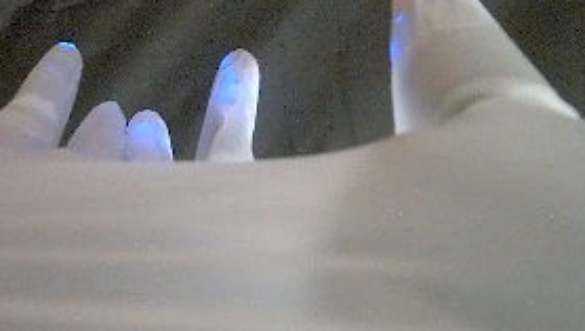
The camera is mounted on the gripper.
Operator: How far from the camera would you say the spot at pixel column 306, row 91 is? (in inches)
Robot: 25.9 inches
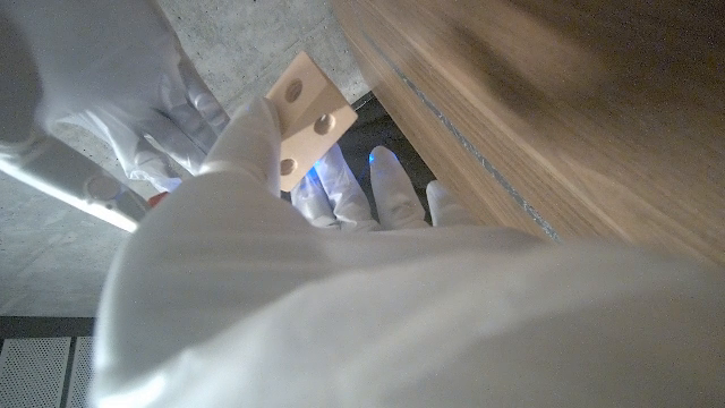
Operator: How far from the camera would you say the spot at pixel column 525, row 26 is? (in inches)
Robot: 5.7 inches
